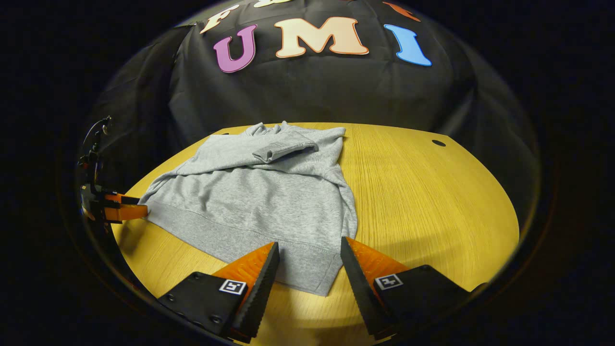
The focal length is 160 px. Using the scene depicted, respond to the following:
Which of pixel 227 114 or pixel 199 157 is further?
pixel 227 114

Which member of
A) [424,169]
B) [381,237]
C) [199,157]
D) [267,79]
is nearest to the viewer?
[381,237]

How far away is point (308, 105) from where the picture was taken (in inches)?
23.83

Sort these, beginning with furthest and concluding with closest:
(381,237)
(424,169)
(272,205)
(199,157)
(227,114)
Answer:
(227,114) → (199,157) → (424,169) → (272,205) → (381,237)

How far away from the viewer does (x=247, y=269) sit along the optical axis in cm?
8.8

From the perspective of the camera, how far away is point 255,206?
0.215 metres

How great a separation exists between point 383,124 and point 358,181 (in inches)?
19.57

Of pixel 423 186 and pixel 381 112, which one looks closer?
pixel 423 186

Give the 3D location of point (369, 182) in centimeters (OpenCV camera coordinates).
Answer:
(10.3, 1.0, 24.7)

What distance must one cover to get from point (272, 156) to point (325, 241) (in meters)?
0.174

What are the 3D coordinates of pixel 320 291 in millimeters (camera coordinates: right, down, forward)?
(12, 123, 107)

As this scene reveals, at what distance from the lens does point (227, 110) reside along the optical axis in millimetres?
672

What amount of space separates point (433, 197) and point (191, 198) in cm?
42.8

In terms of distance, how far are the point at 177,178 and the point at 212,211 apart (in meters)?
0.198

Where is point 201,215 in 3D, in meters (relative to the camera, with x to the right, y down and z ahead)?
(-0.166, 0.067, 0.193)

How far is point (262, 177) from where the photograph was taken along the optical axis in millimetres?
270

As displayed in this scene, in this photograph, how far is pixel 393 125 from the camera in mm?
576

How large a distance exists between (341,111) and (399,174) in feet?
1.509

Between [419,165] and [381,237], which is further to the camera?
[419,165]

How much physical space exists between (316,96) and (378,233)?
62.1 cm

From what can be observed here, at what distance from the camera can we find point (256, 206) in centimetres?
21.4

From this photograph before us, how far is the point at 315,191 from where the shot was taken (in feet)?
0.786

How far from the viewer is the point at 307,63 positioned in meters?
0.473
